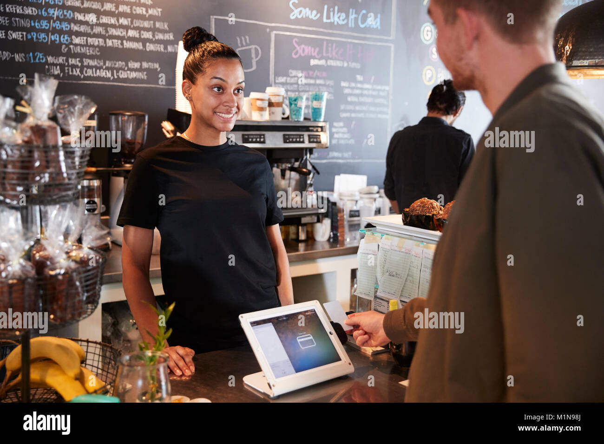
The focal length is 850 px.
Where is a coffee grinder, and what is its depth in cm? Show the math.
Position in the image: (124, 160)
Endpoints: (112, 239), (131, 111)
Apparent size = √((131 - 112)² + (239 - 111)²) = 129 px
Physical size ≈ 51.4 cm
Distance = focal length · physical size / apparent size = 850 · 51.4 / 129 = 338.7 cm
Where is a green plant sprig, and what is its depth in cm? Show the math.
Position in the image: (159, 336)
Endpoints: (147, 363), (173, 302)
Apparent size = √((173 - 147)² + (363 - 302)²) = 66 px
Physical size ≈ 13.5 cm
Distance = focal length · physical size / apparent size = 850 · 13.5 / 66 = 173.9 cm
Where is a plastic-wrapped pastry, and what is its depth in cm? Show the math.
Position in the image: (42, 133)
Endpoints: (36, 72), (47, 181)
Apparent size = √((47 - 36)² + (181 - 72)²) = 110 px
Physical size ≈ 20.1 cm
Distance = focal length · physical size / apparent size = 850 · 20.1 / 110 = 155.3 cm
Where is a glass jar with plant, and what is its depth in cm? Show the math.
Position in the image: (147, 368)
Endpoints: (134, 401), (173, 303)
Apparent size = √((173 - 134)² + (401 - 303)²) = 105 px
Physical size ≈ 20.9 cm
Distance = focal length · physical size / apparent size = 850 · 20.9 / 105 = 169.2 cm
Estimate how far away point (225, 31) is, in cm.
390.3
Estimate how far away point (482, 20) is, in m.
1.459
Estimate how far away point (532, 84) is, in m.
1.426
